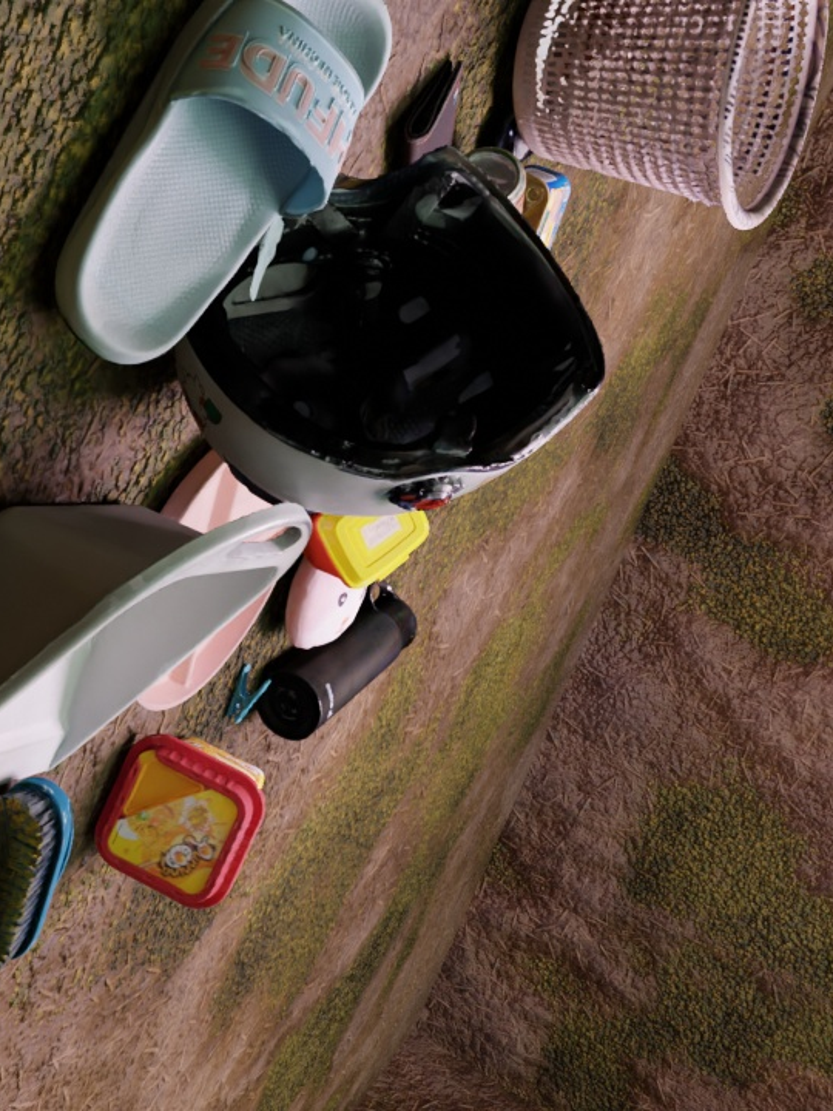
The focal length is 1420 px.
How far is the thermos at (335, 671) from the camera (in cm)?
138.1
